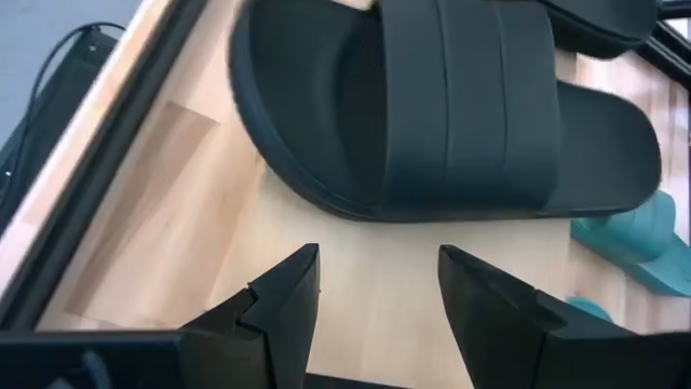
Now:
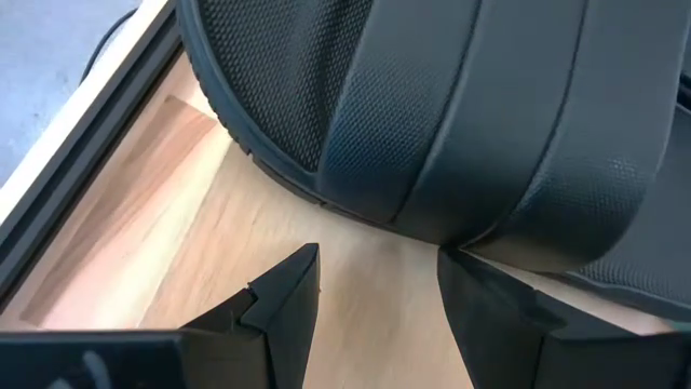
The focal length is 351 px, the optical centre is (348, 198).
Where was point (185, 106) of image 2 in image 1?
[185, 111]
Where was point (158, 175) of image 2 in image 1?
[169, 172]
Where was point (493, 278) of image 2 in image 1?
on the gripper
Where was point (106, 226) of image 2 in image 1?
[130, 221]
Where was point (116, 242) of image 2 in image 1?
[141, 233]
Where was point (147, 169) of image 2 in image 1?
[159, 168]
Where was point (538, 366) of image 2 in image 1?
on the gripper
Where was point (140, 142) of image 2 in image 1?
[150, 145]
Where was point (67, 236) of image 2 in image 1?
[97, 232]
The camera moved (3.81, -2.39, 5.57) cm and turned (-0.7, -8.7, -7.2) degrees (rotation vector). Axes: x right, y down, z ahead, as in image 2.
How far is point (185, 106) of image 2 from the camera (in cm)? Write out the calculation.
Match in image 1: (185, 111)
Lens distortion: small
Without the rotation = (185, 111) rotated by (0.7, 8.7, 7.2) degrees = (257, 96)
Shift in x = 257 - 185 = 72 px
Pixels from centre = 257 - 348 = -91 px
Depth = (focal length * move right - pixels from centre * move ahead) / shift = (351 * 3.81 - (-91) * 5.57) / 72 = (1337.31 - (-506.87)) / 72 = 1844.18 / 72 = 25.6 cm
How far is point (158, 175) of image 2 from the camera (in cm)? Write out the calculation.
Match in image 1: (169, 172)
Lens distortion: small
Without the rotation = (169, 172) rotated by (0.7, 8.7, 7.2) degrees = (236, 152)
Shift in x = 236 - 158 = 78 px
Pixels from centre = 236 - 348 = -112 px
Depth = (focal length * move right - pixels from centre * move ahead) / shift = (351 * 3.81 - (-112) * 5.57) / 78 = (1337.31 - (-623.84)) / 78 = 1961.15 / 78 = 25.1 cm
